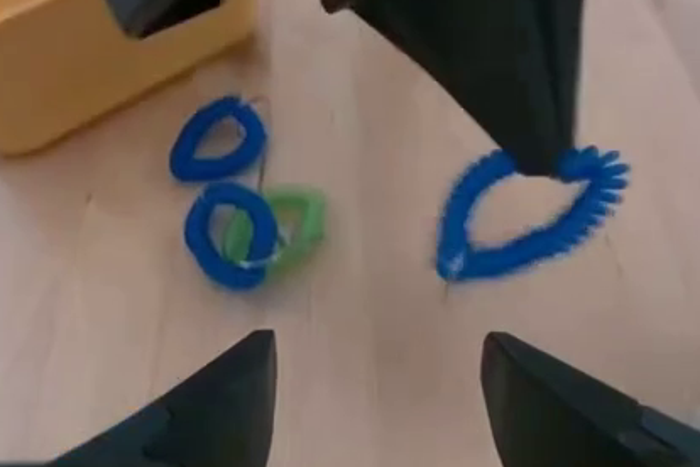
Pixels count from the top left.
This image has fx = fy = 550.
Suppose the green keychain at (291, 200) gets towed away from the bright blue spring keychain at (596, 207). Which side of the green keychain at (291, 200) is at the back, left or right?

right

Which wording, closer to or farther from, turns 'the bright blue spring keychain at (596, 207) is ___ the lens than the green keychain at (291, 200)' into an incorrect statement?

farther from

To bring the bright blue spring keychain at (596, 207) to the middle of the view, should the image content be dragged right or left?

left

A laser rangefinder at the camera fires one pulse that strikes both the green keychain at (291, 200) and the bright blue spring keychain at (596, 207). Does the reflection off the green keychain at (291, 200) come back earlier?

no

